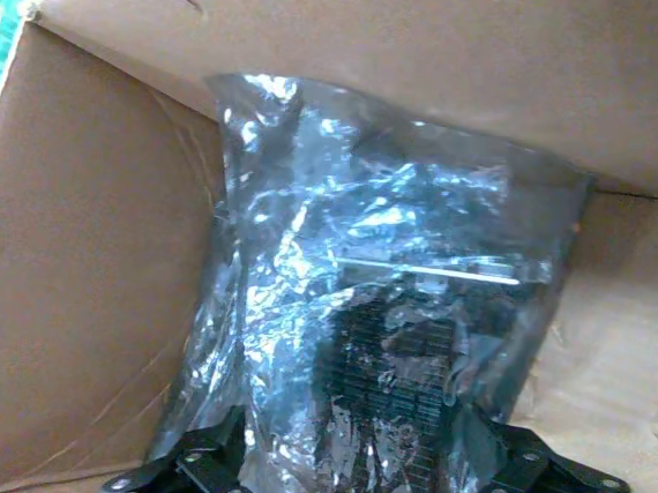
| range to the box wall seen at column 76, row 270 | 0.240 m |
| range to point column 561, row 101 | 0.125 m |
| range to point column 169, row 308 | 0.287 m |
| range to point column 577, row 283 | 0.192 m |
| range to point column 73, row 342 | 0.247 m |
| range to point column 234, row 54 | 0.170 m |
